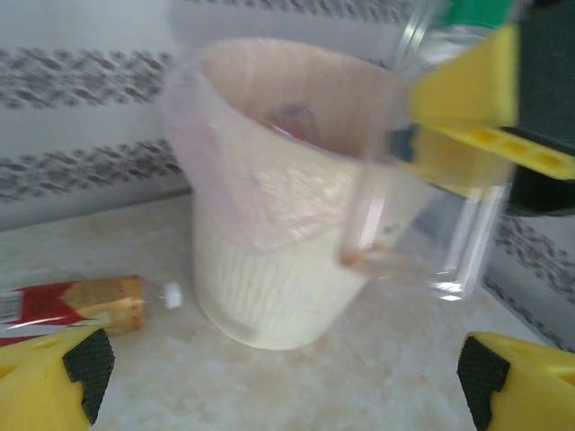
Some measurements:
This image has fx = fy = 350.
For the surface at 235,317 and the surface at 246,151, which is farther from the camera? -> The surface at 235,317
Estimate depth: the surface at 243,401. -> 39.2 cm
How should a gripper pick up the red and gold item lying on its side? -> Grip gently around its middle.
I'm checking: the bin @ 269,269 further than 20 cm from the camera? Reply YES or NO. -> YES
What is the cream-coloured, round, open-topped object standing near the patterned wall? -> It is a waste bin.
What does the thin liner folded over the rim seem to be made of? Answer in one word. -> Plastic
